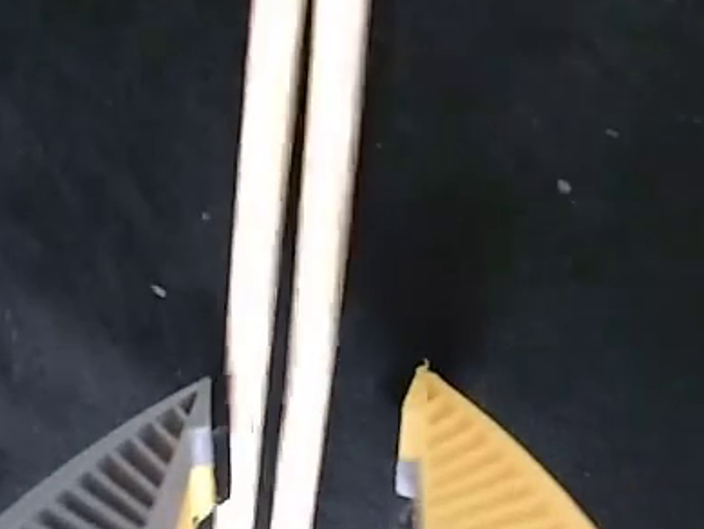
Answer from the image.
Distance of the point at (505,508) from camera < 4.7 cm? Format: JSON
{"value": false}

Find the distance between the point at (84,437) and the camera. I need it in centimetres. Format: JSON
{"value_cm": 12}

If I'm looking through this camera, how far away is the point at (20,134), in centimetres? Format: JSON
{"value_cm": 10}

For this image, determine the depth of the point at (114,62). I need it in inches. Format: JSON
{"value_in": 4}

